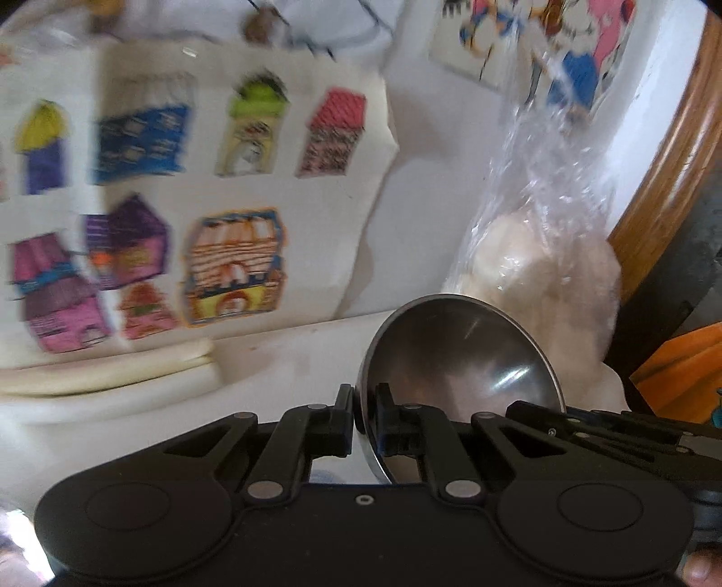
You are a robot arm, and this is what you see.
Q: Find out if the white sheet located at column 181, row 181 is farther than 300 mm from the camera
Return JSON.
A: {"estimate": false}
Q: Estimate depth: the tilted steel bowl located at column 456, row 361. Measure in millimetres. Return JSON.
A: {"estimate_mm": 190}
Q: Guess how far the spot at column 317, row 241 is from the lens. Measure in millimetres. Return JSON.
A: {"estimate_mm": 249}
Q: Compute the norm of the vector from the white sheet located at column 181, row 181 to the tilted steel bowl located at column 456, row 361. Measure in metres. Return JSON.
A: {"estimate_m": 0.193}
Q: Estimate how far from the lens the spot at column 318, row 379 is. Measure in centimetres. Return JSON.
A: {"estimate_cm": 26.1}
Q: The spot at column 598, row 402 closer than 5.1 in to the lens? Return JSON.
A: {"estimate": false}
